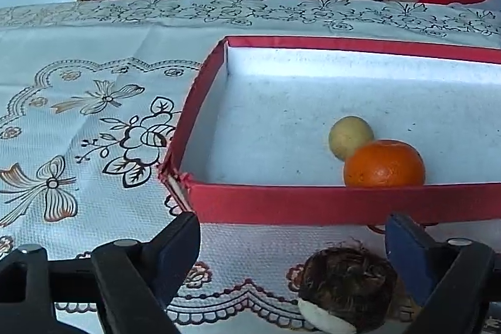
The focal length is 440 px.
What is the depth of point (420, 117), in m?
0.33
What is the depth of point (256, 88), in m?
0.36
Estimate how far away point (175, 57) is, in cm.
41.5
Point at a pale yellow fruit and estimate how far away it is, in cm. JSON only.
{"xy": [344, 130], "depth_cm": 26.6}
